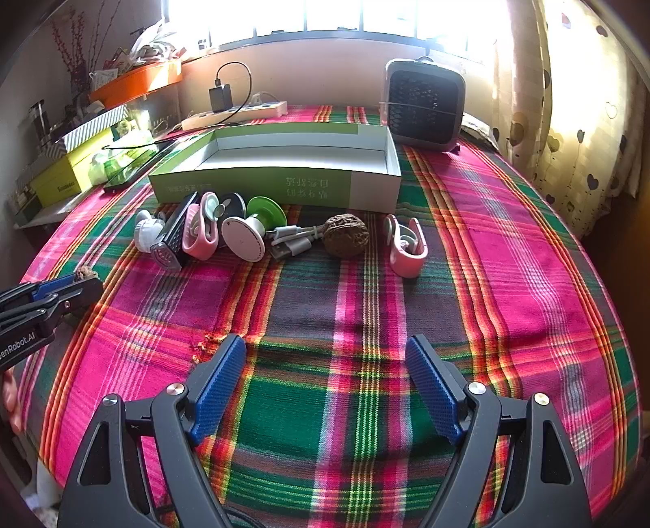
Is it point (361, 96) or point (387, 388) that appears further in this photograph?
point (361, 96)

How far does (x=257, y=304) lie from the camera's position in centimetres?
14.0

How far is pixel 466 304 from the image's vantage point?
0.137m

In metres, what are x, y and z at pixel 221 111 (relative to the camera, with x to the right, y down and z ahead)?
(-0.237, -0.373, 0.458)

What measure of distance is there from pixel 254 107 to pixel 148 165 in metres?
0.262

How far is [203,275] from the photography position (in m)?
0.155

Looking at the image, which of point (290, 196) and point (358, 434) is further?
point (290, 196)

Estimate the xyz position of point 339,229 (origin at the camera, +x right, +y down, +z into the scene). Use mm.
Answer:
(10, -26, 149)

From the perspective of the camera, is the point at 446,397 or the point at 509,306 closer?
the point at 446,397

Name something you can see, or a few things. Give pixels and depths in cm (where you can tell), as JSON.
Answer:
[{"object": "curtain", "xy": [576, 101]}, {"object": "pink clip", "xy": [406, 247], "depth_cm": 15.1}, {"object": "small grey fan", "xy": [422, 106], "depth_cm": 25.9}, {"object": "white USB cable", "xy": [293, 241]}]

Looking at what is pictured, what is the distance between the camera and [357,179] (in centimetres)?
17.8

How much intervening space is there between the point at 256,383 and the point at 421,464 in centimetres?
8.6

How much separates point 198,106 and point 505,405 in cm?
84.9

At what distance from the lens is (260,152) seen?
0.291 metres

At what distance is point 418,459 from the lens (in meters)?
0.081

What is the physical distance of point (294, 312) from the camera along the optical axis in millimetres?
136

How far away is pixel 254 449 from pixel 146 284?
13.6 centimetres

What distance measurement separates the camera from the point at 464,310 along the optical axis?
13.3cm
